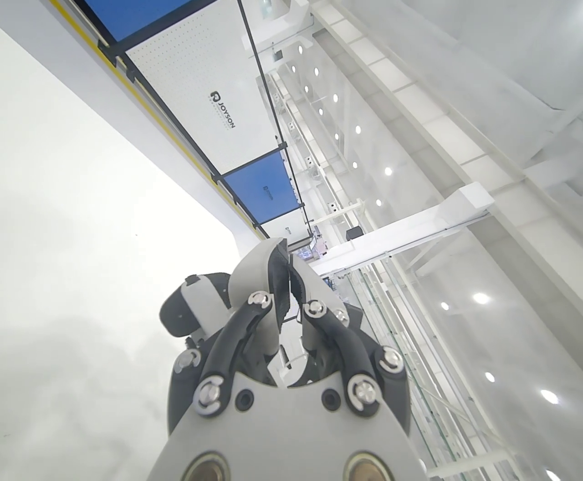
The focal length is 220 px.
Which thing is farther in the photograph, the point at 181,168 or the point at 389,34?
the point at 389,34

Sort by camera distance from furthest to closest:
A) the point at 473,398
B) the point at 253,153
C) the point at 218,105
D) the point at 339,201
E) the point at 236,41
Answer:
the point at 339,201 → the point at 473,398 → the point at 253,153 → the point at 218,105 → the point at 236,41

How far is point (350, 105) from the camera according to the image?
510.3cm

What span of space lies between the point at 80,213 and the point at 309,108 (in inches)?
310.73

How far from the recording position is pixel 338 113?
223.62 inches

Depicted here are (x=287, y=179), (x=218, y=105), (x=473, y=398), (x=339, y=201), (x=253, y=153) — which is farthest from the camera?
(x=339, y=201)

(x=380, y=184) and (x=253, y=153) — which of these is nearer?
(x=253, y=153)

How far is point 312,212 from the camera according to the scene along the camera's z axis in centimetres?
609.0

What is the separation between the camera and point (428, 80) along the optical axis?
10.683ft

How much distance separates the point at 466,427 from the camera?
451.7cm

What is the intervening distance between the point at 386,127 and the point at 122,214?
5377mm

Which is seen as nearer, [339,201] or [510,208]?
[510,208]

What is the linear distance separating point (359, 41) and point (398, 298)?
19.616 feet

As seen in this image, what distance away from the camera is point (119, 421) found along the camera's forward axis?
20.8 centimetres

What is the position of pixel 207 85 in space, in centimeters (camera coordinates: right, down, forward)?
(-67.3, -141.3, 171.4)

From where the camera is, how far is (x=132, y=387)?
0.24m

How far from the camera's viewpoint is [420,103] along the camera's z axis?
3.38 meters

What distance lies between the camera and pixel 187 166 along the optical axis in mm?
2076

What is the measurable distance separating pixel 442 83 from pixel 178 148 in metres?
3.95

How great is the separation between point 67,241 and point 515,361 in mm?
5259

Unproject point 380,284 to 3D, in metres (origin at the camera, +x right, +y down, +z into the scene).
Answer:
(2.599, 0.875, 5.768)

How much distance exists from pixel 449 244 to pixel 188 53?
15.191ft

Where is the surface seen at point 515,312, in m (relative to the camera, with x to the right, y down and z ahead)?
(3.426, 0.883, 2.981)
